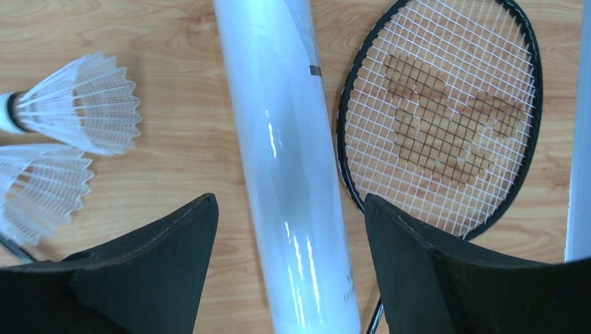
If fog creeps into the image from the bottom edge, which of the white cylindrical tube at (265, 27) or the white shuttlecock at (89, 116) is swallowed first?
the white shuttlecock
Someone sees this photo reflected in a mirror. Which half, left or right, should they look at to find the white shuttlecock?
right
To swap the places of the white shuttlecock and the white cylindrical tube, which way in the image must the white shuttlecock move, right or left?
right
